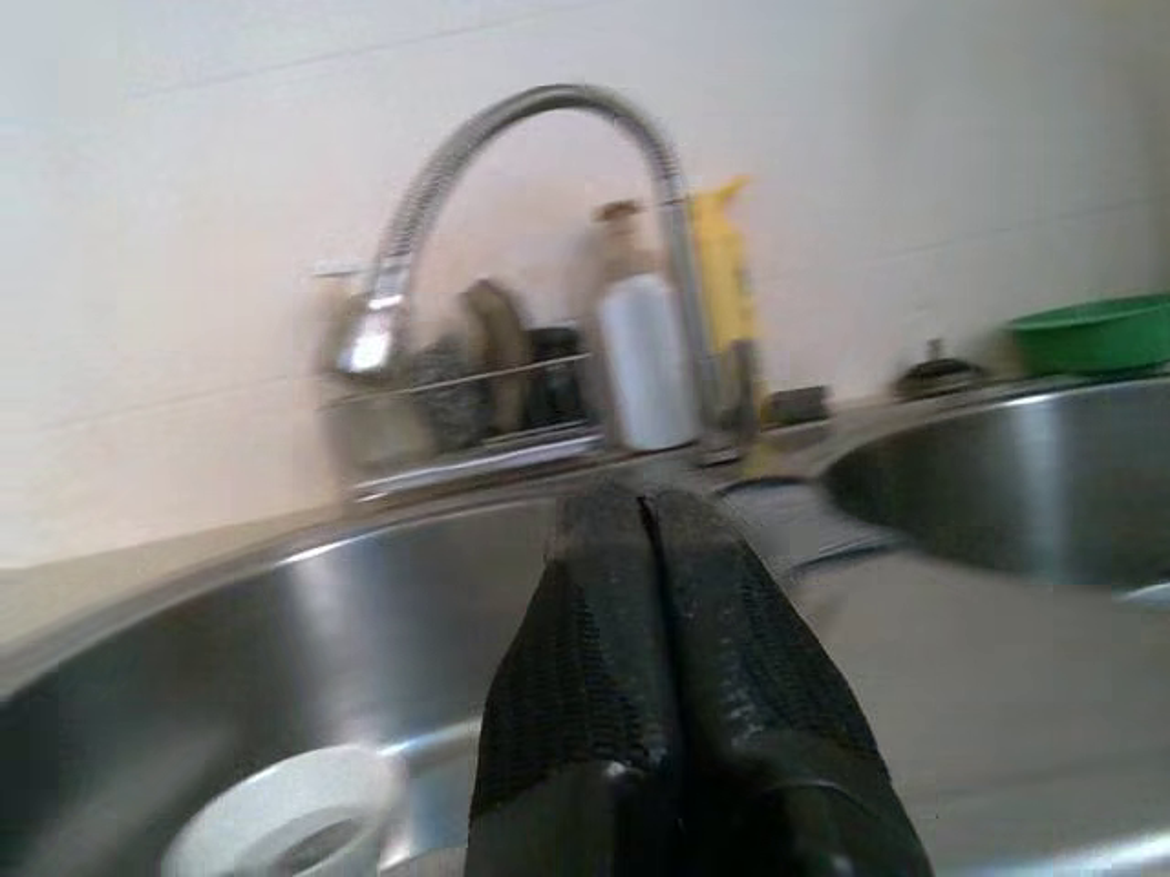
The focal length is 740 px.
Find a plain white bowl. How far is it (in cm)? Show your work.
Position in the image: (319, 813)
Edge pixels: (200, 811), (404, 811)
Apparent size = 404 - 200 = 204 px
Physical size ≈ 11.8 cm
Distance = focal length * physical size / apparent size = 740 * 11.8 / 204 = 42.8 cm
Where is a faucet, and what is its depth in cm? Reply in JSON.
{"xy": [368, 348], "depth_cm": 36.0}
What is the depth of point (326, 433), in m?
0.63
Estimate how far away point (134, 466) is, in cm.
62.9
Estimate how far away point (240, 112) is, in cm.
59.1
